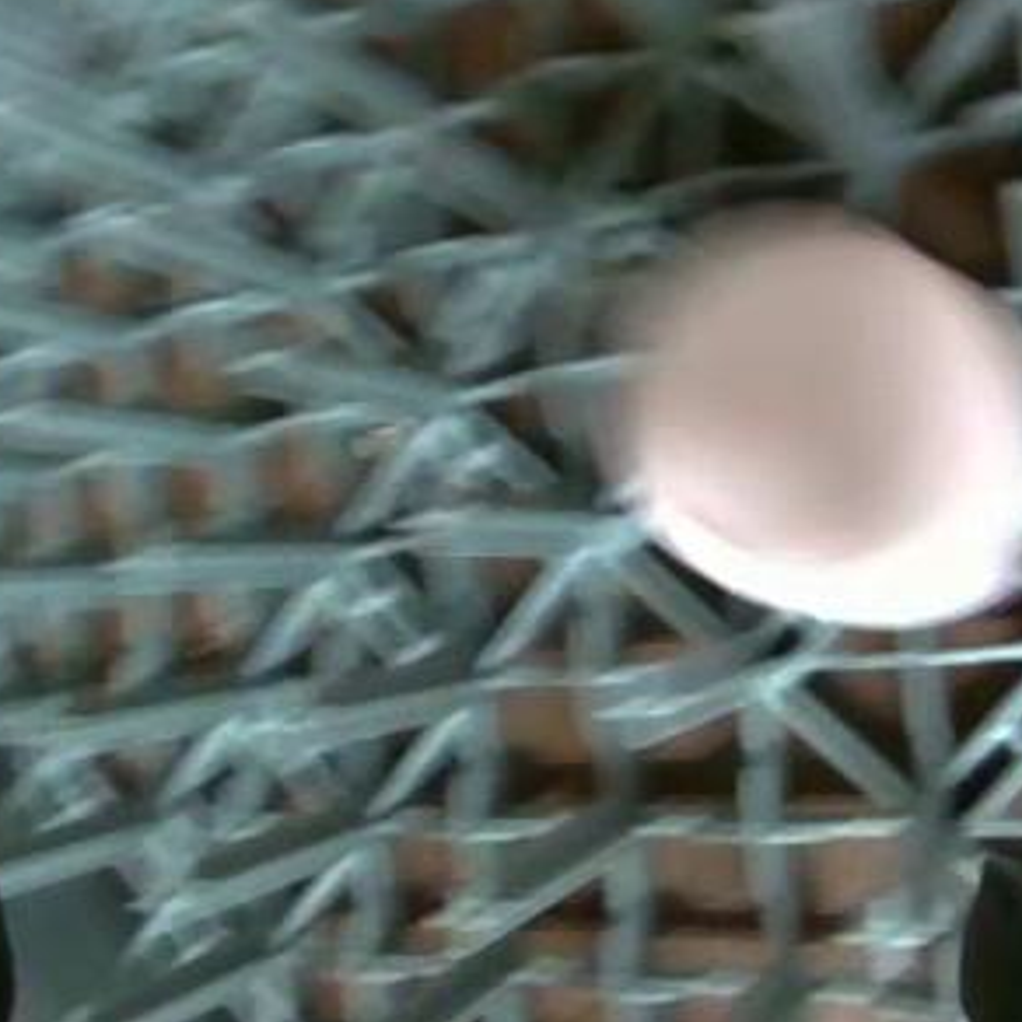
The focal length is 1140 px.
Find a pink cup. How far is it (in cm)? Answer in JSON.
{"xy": [841, 414], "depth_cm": 16.6}
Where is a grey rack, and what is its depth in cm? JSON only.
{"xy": [264, 589], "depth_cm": 33.3}
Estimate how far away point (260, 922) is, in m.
0.331
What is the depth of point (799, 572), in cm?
17.2
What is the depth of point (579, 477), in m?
0.285
